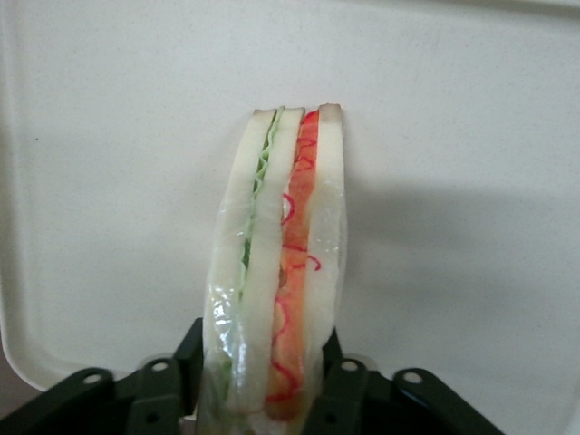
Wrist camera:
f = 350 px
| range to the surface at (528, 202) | 18.8 cm |
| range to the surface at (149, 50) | 18.3 cm |
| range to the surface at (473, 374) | 21.9 cm |
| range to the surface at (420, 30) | 17.0 cm |
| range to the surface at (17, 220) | 21.5 cm |
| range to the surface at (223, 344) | 12.0 cm |
